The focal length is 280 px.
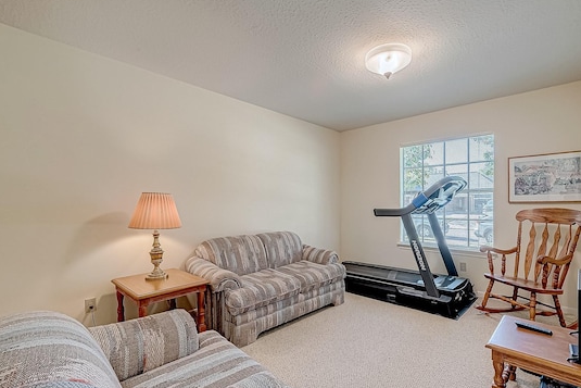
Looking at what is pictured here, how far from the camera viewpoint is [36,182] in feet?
7.44

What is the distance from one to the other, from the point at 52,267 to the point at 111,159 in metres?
0.97

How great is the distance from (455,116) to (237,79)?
9.14 feet

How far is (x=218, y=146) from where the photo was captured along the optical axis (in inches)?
131

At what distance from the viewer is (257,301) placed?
2.46 meters

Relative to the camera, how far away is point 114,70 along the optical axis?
8.67 feet

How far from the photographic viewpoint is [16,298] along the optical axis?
2172mm

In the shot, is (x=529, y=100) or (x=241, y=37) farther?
(x=529, y=100)

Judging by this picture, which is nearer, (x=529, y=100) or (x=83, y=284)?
(x=83, y=284)

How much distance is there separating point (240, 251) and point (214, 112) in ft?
5.23

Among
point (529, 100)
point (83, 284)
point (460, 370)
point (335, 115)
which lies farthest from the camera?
point (335, 115)

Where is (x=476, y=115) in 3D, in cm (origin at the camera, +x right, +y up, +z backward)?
(235, 98, -344)

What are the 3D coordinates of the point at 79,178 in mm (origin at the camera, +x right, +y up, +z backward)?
(-1720, 117, -2445)

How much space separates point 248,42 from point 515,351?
2.68 meters

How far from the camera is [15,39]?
7.34ft

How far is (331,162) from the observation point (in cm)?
477

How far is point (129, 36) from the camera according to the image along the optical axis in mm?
2264

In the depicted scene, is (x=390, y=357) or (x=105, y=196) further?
(x=105, y=196)

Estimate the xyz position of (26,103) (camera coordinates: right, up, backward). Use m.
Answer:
(-1.95, 0.66, -2.26)

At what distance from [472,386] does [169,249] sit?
2.77 m

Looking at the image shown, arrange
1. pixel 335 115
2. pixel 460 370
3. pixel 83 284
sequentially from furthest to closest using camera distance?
pixel 335 115 → pixel 83 284 → pixel 460 370

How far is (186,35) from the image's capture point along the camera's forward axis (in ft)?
7.26

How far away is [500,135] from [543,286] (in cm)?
177
